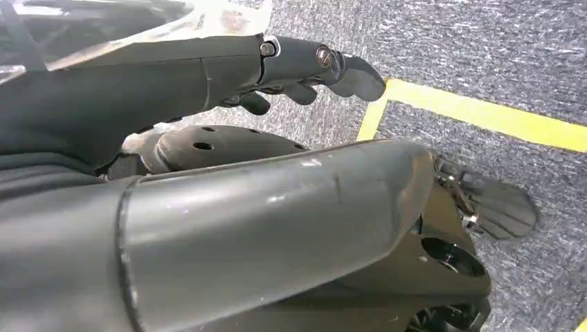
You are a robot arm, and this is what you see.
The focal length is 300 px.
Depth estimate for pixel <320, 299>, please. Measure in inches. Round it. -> 6 in
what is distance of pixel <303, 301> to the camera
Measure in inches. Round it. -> 6 in
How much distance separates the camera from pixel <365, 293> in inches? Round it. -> 6 in
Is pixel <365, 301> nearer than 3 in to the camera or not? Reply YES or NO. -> NO
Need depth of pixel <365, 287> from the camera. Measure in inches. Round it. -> 6 in
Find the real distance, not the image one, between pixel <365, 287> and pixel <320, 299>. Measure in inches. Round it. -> 1 in
